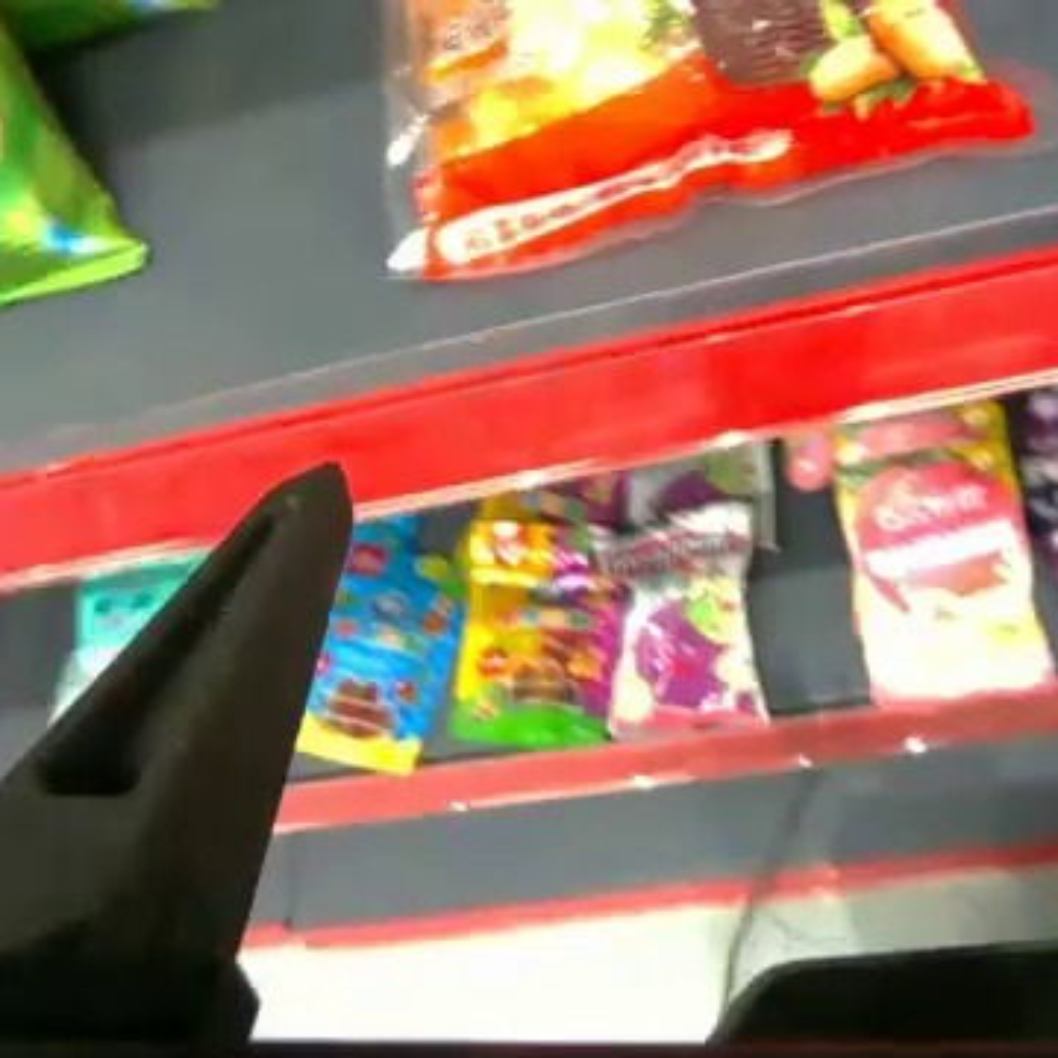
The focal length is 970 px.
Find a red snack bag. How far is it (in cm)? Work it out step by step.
Location: (589, 107)
Edge pixels: (395, 139), (1015, 139)
Size in the image = 1015 - 395 = 620 px
Physical size ≈ 18.3 cm
Depth = focal length * physical size / size in the image = 970 * 18.3 / 620 = 28.6 cm
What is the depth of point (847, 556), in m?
0.676
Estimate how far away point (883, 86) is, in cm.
26.2
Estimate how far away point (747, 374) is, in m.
0.277
